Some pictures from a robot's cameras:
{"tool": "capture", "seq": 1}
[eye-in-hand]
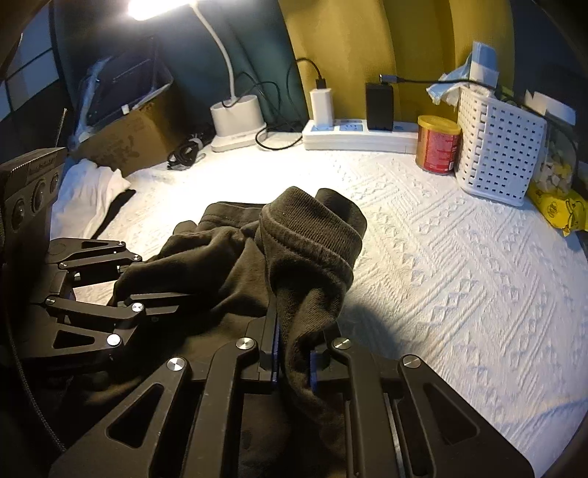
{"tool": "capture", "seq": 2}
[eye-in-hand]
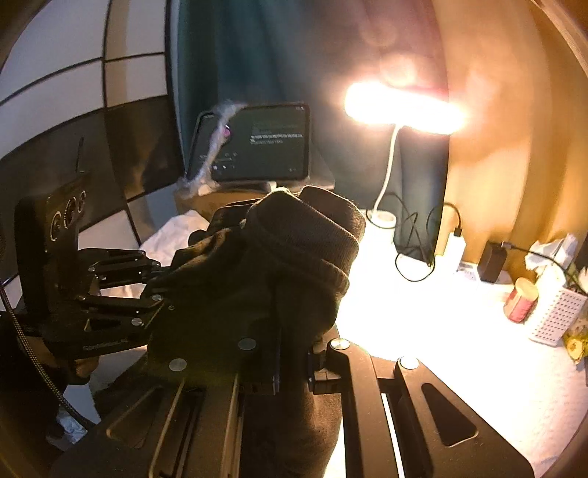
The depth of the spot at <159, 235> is 384 millimetres.
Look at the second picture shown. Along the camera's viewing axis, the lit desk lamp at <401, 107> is 204 millimetres out.
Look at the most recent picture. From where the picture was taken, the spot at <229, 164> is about 395 millimetres away.
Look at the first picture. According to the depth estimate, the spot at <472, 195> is 193 millimetres from the camera.
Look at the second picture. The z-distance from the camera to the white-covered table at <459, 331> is 255 millimetres.
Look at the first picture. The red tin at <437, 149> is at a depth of 209 millimetres.
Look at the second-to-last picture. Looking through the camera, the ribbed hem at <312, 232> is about 95 millimetres away.
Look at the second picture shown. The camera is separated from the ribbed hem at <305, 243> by 91 millimetres.
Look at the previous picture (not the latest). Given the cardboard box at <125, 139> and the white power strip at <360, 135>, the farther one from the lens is the cardboard box.
